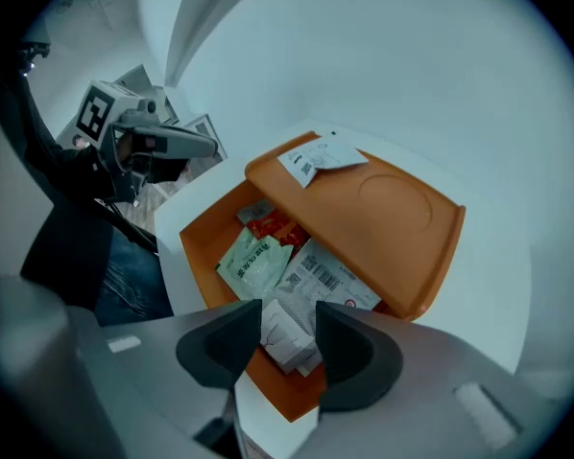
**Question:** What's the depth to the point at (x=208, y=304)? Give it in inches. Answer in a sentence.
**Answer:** I'd estimate 4.8 inches.

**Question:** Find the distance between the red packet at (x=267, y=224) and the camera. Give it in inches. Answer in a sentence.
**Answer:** It's about 8.0 inches away.

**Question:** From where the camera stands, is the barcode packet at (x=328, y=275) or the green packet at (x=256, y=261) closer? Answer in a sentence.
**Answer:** The barcode packet is closest.

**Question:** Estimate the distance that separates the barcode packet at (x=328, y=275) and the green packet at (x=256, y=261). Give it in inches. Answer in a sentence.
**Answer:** It's about 3.4 inches.

